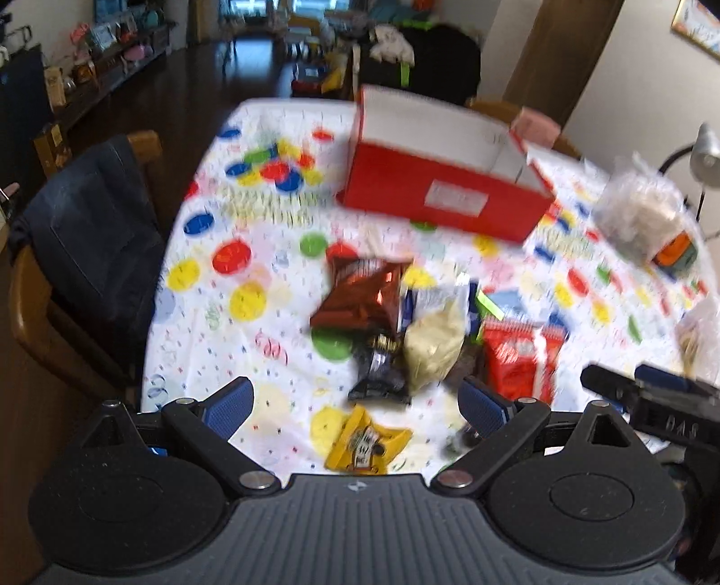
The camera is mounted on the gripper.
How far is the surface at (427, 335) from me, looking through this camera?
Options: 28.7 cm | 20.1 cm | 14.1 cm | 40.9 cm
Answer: 28.7 cm
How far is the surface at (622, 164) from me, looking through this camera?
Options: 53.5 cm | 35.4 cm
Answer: 53.5 cm
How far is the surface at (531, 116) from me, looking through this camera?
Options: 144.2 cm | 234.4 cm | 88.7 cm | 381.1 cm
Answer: 88.7 cm
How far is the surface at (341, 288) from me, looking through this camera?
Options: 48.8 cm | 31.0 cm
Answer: 31.0 cm
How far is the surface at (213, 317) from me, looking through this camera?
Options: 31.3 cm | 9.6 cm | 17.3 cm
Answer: 31.3 cm
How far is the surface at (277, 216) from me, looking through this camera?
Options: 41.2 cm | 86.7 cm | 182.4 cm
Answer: 41.2 cm
